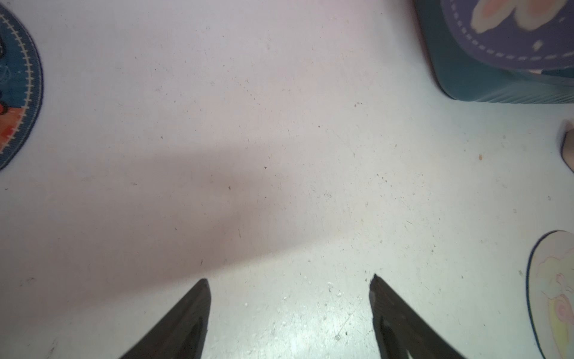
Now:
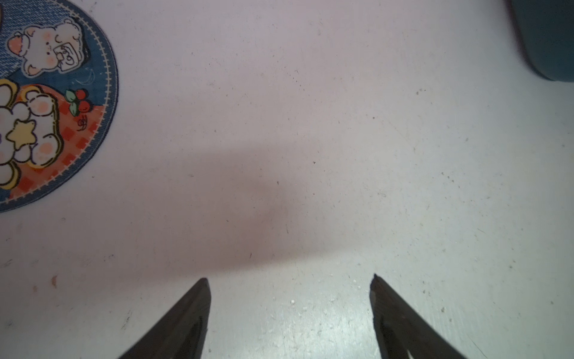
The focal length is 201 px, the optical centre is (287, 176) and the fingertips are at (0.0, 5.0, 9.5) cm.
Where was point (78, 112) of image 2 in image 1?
out of view
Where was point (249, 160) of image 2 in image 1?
[199, 166]
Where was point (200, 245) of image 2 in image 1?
[145, 257]
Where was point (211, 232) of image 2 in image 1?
[158, 243]
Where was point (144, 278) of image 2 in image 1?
[75, 301]
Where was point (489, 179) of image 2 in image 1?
[414, 179]
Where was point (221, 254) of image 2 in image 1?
[169, 265]
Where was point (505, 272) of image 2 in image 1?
[428, 256]
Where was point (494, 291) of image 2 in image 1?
[421, 273]
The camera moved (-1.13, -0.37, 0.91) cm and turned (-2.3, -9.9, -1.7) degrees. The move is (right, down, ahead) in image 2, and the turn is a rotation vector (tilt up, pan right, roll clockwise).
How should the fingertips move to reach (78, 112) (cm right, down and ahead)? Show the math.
Same point in image 1: out of view, so can't triangulate
Depth ≈ 16.4 cm
Right of the camera ≈ -17.0 cm
Down from the camera ≈ -4.9 cm
Offset = (right, down, depth) − fingertips = (-17.0, -4.9, 16.4) − (0.0, 5.0, 9.5) = (-17.0, -9.9, 6.9) cm
Is that point where the fingertips would close? no
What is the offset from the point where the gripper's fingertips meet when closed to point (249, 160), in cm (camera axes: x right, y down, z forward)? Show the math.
Same point in image 1: (199, 166)
Lens distortion: small
With the camera's turn undone = (199, 166) rotated by (2.3, 9.9, 1.7) degrees = (238, 157)
Parallax in x = 238 − 249 = -11 px
Pixels from centre = 238 − 287 = -49 px
Depth = (focal length × move right − pixels from centre × move ahead) / parallax = (201 × (-1.13) − (-49) × 0.91) / (-11) = (-227.13 − (-44.59)) / (-11) = -182.54 / (-11) = 16.6 cm
Right of the camera = (x − centre x) × depth / focal length = (249 − 287) × 16.6 / 201 = -3.1 cm
Down from the camera = (y − centre y) × depth / focal length = (160 − 176) × 16.6 / 201 = -1.3 cm
Offset = (right, down, depth) − fingertips = (-3.1, -1.3, 16.6) − (0.0, 5.0, 9.5) = (-3.1, -6.3, 7.1) cm
Is that point where the fingertips would close? no
